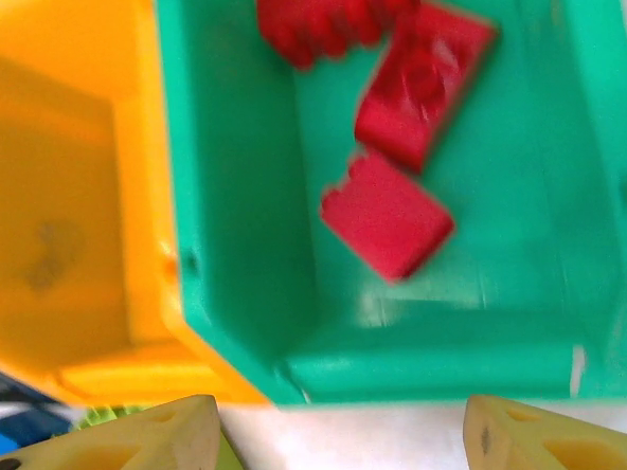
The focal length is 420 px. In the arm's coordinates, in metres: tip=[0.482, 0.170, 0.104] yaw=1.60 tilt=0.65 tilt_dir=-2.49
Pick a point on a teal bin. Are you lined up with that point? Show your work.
Teal bin: pixel (424, 371)
Going straight down, the gripper lands at: (397, 374)
Offset right in the picture ≈ 0.008 m
Offset up in the picture ≈ 0.002 m
Picture right, in the arm's axes = (cos(yaw), sin(yaw)) = (cos(1.60), sin(1.60)) = (-0.029, 1.000)
Picture up, in the arm's axes = (-sin(yaw), cos(yaw)) = (-1.000, -0.029)
Move = offset right × picture right + offset up × picture up = 0.008 × (-0.029, 1.000) + 0.002 × (-1.000, -0.029) = (-0.002, 0.008) m
New position = tip + move = (0.482, 0.170) + (-0.002, 0.008) = (0.480, 0.178) m
Distance to move = √((-0.002)² + 0.008²) = 0.008 m
Lined up (within 0.02 m)? 0.008 < 0.02, so yes
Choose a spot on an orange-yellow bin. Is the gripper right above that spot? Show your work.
Orange-yellow bin: pixel (74, 212)
Going straight down, the gripper lands at: (397, 374)
Offset right in the picture ≈ -0.174 m
Offset up in the picture ≈ 0.068 m
Picture right, in the arm's axes = (cos(yaw), sin(yaw)) = (cos(1.60), sin(1.60)) = (-0.029, 1.000)
Picture up, in the arm's axes = (-sin(yaw), cos(yaw)) = (-1.000, -0.029)
Move = offset right × picture right + offset up × picture up = -0.174 × (-0.029, 1.000) + 0.068 × (-1.000, -0.029) = (-0.063, -0.176) m
New position = tip + move = (0.482, 0.170) + (-0.063, -0.176) = (0.419, -0.006) m
Distance to move = √((-0.063)² + (-0.176)²) = 0.187 m
Lined up (within 0.02 m)? 0.187 ≥ 0.02, so no
